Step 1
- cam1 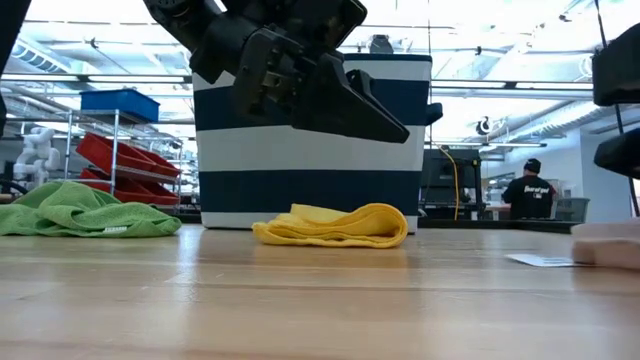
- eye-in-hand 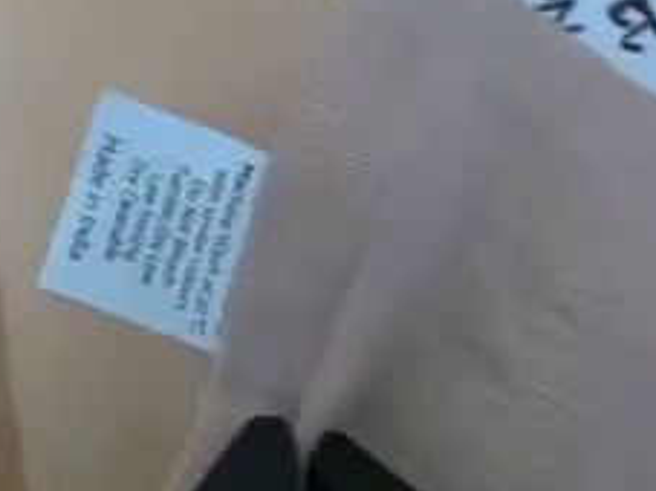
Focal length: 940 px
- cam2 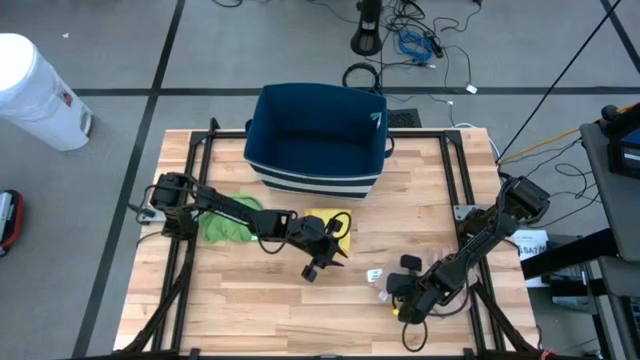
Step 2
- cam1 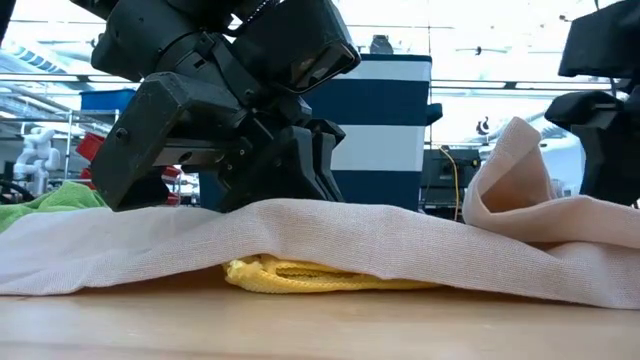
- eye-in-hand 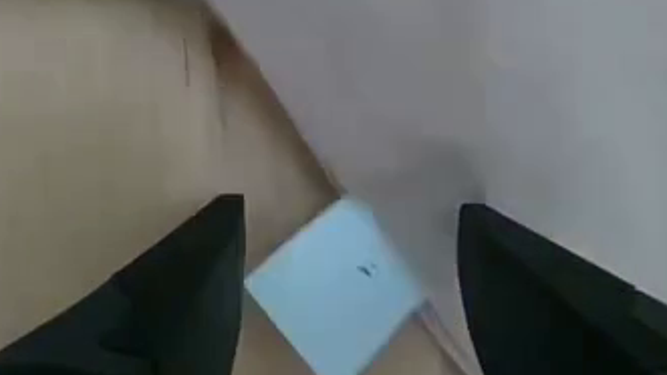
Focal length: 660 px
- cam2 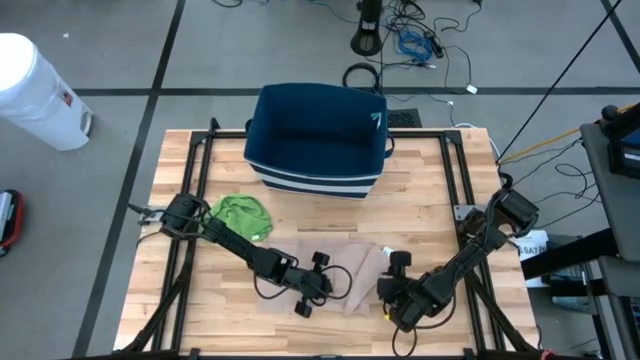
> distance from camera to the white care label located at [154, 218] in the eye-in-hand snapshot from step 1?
about 102 mm
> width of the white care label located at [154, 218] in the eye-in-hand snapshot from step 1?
about 21 mm
